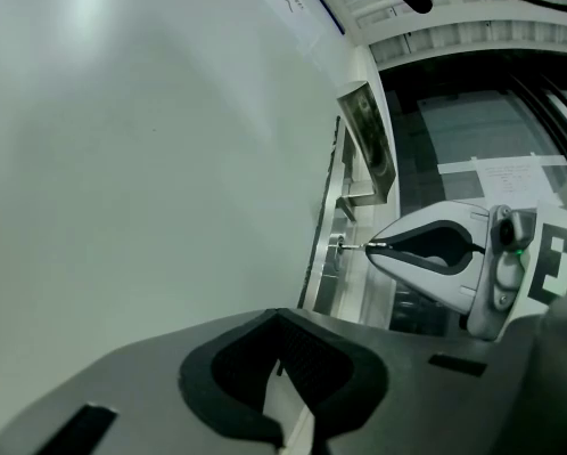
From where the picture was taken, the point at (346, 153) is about 9 in away.
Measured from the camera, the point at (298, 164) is 6 in away.
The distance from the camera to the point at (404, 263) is 5 in.
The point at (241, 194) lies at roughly 4 in from the camera.
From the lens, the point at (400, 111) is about 28 in away.
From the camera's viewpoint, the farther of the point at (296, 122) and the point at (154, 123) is the point at (296, 122).
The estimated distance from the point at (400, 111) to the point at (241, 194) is 42 in.
